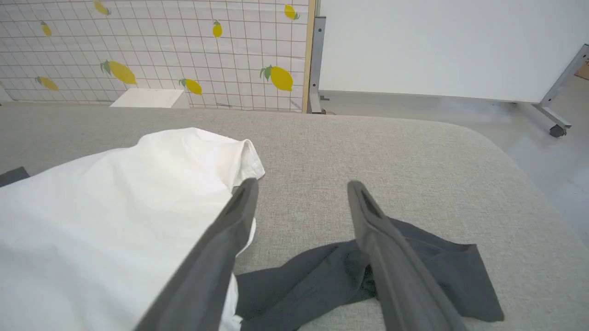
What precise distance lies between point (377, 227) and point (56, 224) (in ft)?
0.833

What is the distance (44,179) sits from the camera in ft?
0.686

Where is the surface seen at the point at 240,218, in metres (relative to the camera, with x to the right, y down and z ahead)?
(-0.020, 0.020, 0.082)

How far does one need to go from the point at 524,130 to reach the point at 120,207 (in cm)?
155.1

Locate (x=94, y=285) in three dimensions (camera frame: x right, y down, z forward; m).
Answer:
(-0.150, 0.090, 0.162)

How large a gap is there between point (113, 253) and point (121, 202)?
0.152 ft

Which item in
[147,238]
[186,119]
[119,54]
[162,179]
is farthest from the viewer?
[119,54]

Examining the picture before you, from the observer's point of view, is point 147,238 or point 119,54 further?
point 119,54

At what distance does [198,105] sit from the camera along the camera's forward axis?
908 millimetres

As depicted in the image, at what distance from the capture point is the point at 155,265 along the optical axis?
179 mm

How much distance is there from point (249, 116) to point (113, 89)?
0.831 metres

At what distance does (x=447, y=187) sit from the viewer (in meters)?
0.278

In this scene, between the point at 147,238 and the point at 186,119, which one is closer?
the point at 147,238

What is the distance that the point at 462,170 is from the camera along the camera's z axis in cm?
30.6

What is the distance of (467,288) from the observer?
0.192m

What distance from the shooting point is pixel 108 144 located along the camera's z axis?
0.304 metres

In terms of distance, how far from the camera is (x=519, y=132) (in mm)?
1052

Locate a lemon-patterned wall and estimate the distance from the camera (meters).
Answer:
(138,45), 0.745 meters
